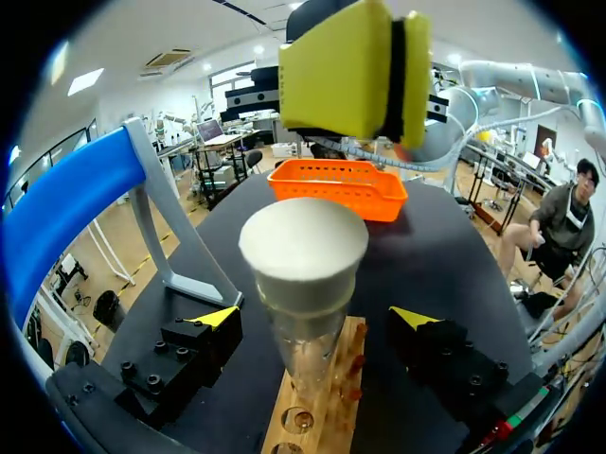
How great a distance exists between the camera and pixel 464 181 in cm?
270.4

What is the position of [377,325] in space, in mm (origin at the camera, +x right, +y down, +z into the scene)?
(83, 116, 234)

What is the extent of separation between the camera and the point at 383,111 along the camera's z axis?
0.228 ft

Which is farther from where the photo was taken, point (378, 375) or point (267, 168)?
point (267, 168)

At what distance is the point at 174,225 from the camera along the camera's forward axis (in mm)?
181

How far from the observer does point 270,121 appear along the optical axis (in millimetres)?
4334

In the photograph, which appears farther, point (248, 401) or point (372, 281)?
point (372, 281)

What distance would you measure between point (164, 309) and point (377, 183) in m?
0.546

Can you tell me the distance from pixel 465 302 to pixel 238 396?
34.4 centimetres

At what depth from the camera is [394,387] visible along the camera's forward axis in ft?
0.544

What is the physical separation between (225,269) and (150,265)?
5.674 ft

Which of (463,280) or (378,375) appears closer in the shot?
(378,375)

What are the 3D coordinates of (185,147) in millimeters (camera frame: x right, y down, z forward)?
(-1923, -1349, 2352)

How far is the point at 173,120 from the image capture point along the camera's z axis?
1.742 m

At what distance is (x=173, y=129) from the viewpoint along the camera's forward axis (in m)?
2.252

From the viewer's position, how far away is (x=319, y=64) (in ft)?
0.216

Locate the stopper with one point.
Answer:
(303, 248)

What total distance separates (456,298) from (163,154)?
3.170 metres

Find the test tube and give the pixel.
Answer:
(305, 331)
